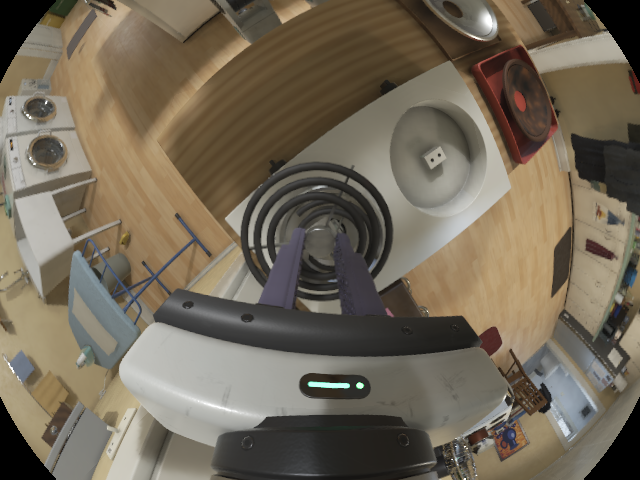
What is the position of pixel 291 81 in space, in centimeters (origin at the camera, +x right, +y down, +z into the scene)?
(-4.6, -25.5, 27.9)

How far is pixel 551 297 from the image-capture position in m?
1.607

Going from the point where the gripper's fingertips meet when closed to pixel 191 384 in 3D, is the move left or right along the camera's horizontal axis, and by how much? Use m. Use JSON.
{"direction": "left", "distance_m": 0.032}

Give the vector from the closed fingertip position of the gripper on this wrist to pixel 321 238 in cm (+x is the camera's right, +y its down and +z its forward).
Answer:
(0.2, -0.3, -0.7)

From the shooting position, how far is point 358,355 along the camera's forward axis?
0.061 meters

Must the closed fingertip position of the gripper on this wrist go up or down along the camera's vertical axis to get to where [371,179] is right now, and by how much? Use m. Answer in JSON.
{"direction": "up", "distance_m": 0.082}

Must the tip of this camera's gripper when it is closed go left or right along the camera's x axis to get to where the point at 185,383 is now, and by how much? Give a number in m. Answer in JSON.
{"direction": "left", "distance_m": 0.034}

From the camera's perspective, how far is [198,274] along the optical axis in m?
1.375

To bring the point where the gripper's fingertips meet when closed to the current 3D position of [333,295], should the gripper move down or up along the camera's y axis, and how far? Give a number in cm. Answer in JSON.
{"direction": "down", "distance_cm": 5.8}

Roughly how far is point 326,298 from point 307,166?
13.6cm

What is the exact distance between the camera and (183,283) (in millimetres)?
1420

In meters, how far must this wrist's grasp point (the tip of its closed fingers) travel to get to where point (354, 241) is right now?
0.133

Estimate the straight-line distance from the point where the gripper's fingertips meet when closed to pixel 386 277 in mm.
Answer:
165

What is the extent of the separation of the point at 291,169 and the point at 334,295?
0.445ft

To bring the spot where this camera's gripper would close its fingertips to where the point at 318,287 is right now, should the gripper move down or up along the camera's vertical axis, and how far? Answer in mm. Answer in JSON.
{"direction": "down", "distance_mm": 47}

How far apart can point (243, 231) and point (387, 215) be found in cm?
13.7

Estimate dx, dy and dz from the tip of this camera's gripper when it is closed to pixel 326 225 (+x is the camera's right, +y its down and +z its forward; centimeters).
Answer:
(0.6, -1.6, -0.4)

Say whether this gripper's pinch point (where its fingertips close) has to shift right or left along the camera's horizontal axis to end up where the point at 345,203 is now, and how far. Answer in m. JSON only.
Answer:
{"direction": "right", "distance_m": 0.023}

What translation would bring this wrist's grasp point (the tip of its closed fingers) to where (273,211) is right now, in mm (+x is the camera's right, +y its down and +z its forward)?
(-63, -41, 76)

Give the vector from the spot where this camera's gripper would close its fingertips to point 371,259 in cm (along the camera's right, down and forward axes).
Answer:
(5.1, 1.7, 0.0)
